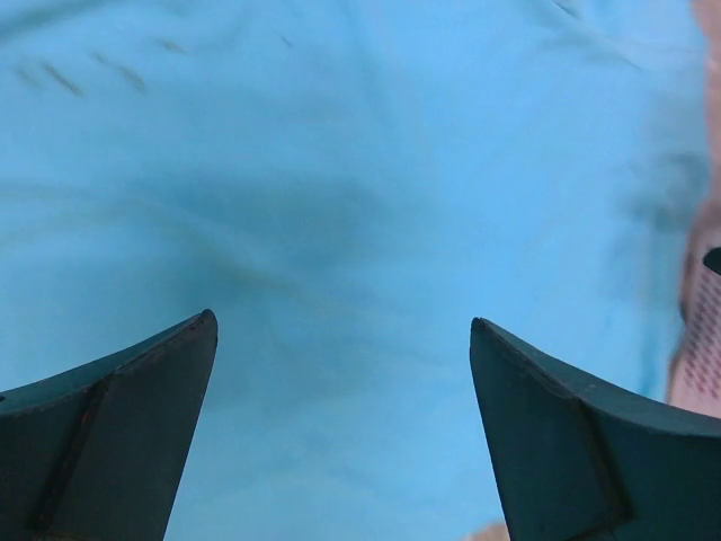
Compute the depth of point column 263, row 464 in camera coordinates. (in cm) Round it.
~25 cm

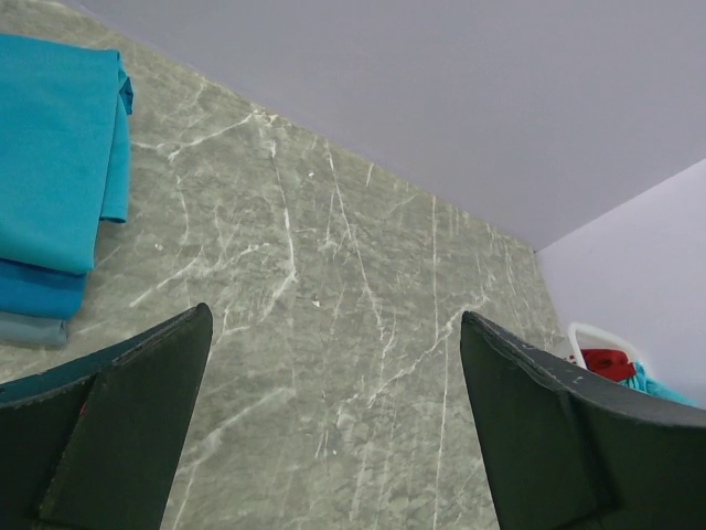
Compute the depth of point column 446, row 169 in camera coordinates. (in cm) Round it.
~75 cm

